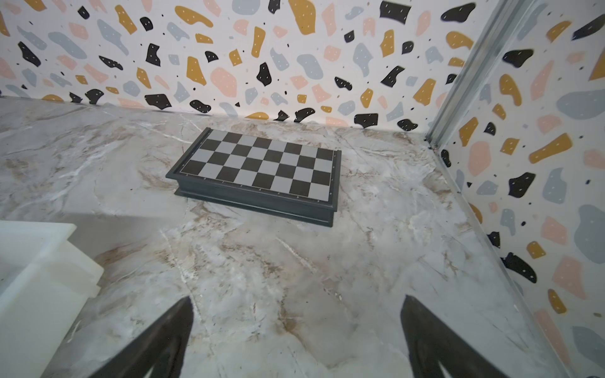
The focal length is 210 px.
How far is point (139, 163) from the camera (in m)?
0.37
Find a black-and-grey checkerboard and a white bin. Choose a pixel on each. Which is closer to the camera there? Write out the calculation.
Black-and-grey checkerboard: pixel (263, 163), depth ≈ 33.2 cm
White bin: pixel (49, 276), depth ≈ 18.3 cm
Compare the depths: 18.3 < 33.2
Closer to the camera: white bin
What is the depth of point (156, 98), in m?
0.50
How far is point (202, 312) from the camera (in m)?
0.23
